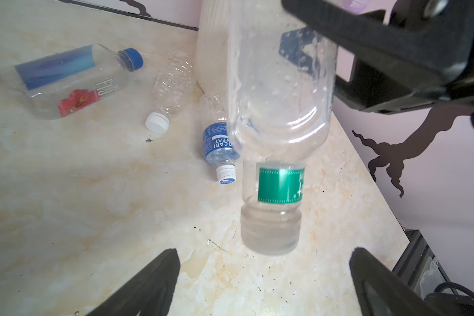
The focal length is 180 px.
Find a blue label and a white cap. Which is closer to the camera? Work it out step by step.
Blue label: pixel (61, 69), depth ≈ 24.7 cm
White cap: pixel (157, 122), depth ≈ 29.0 cm
Compare the depths: 24.7 < 29.0
Closer: blue label
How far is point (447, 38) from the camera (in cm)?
7.2
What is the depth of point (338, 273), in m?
0.36
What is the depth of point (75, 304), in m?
0.19
